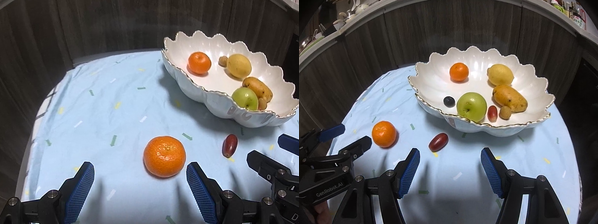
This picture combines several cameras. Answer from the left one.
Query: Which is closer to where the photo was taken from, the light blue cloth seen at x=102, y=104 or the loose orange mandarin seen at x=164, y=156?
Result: The loose orange mandarin, it seems.
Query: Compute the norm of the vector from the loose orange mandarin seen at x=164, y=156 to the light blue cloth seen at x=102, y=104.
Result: Best guess: 13.9 cm.
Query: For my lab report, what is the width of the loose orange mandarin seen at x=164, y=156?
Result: Roughly 4.5 cm.
